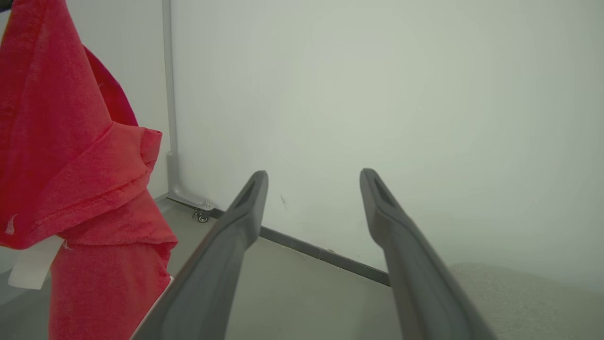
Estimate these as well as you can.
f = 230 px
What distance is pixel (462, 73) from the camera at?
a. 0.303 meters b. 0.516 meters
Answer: b
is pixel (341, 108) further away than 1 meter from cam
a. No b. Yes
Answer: a
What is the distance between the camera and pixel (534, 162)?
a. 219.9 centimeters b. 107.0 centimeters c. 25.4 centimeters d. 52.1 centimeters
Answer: d
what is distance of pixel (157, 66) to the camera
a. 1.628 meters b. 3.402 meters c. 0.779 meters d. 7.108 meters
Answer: c
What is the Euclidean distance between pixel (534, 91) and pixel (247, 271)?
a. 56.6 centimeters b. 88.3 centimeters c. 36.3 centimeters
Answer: b
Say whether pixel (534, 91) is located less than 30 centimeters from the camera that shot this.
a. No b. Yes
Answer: a
